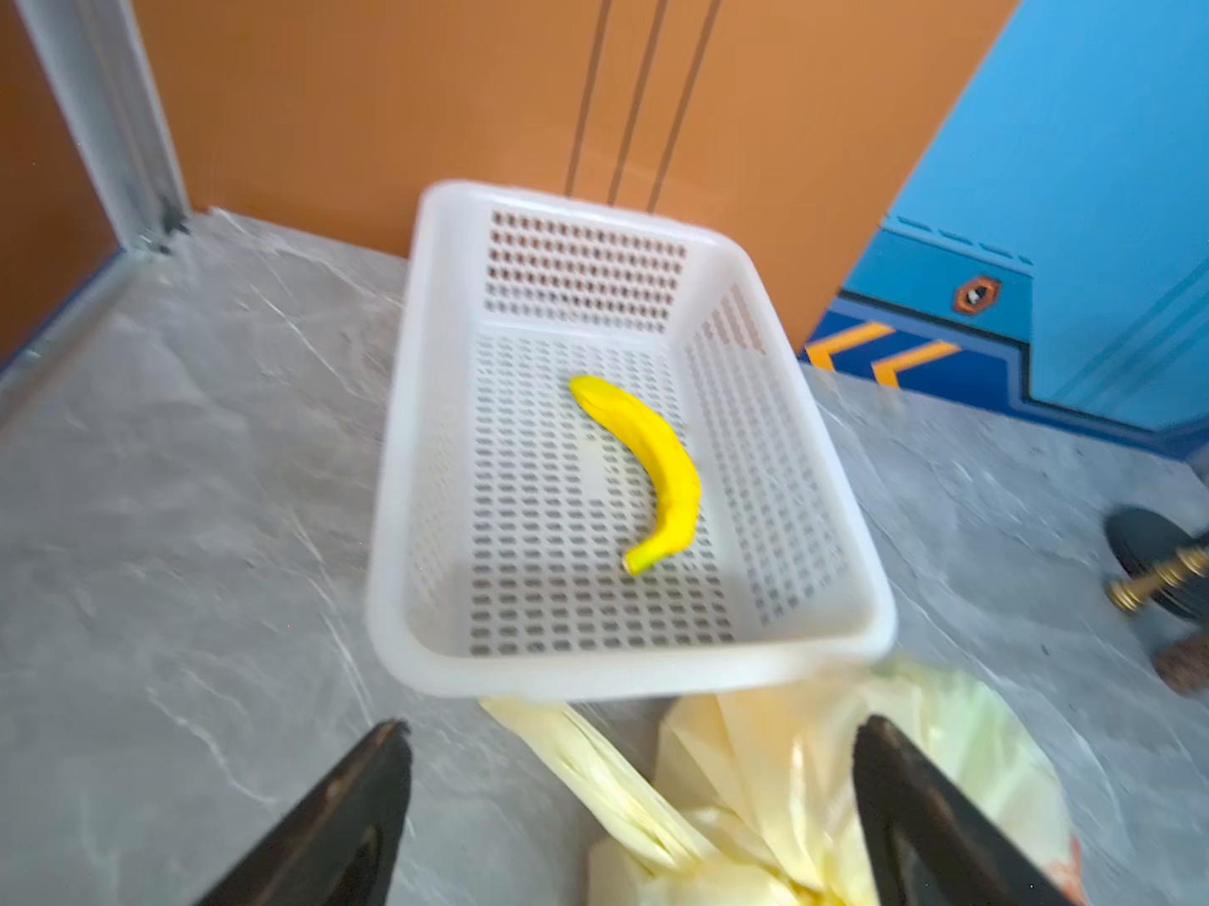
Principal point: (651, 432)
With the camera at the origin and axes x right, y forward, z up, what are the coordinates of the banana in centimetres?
(-2.4, 43.6, 2.0)
